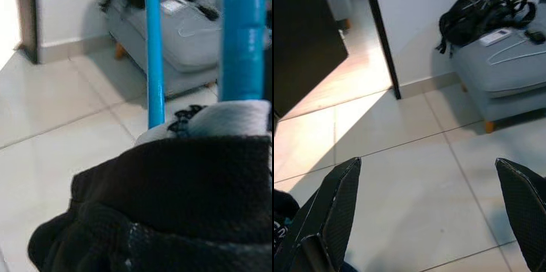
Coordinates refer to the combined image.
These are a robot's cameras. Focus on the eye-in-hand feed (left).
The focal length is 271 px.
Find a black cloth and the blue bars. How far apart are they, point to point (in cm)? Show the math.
Black cloth: at (184, 210), depth: about 7.0 cm
Blue bars: at (244, 32), depth: about 7.5 cm
Offset across the image: about 5.1 cm
Depth offset = 7.5 - 7.0 = 0.5 cm
Total distance = sqrt(offset across the image^2 + depth offset^2) = sqrt(5.1^2 + 0.5^2) = 5.1 cm
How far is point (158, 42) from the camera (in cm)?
14.7
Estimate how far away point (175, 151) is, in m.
0.07
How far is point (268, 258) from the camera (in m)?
0.06
